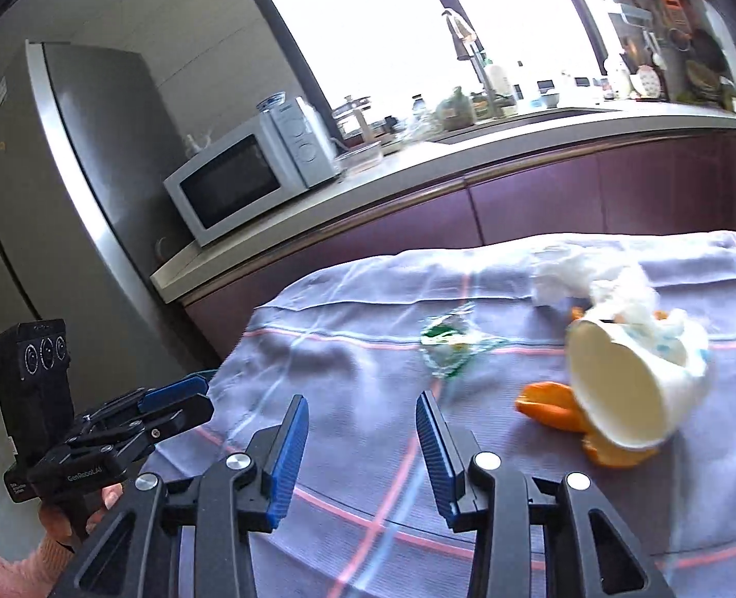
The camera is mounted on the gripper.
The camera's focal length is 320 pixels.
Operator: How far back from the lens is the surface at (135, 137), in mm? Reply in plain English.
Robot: Measured from the camera, the surface at (135, 137) is 713 mm away.
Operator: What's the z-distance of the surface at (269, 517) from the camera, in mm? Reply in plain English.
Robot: The surface at (269, 517) lies at roughly 61 mm from the camera.
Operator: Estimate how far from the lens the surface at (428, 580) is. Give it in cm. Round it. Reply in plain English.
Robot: The distance between the lens and the surface at (428, 580) is 11 cm.
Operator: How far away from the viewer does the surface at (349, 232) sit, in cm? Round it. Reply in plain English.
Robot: From the lens, the surface at (349, 232) is about 63 cm away.
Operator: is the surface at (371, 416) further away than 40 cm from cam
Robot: No
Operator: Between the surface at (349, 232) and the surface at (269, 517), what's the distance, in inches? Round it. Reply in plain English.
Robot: The real-world distance between the surface at (349, 232) and the surface at (269, 517) is approximately 23 in.
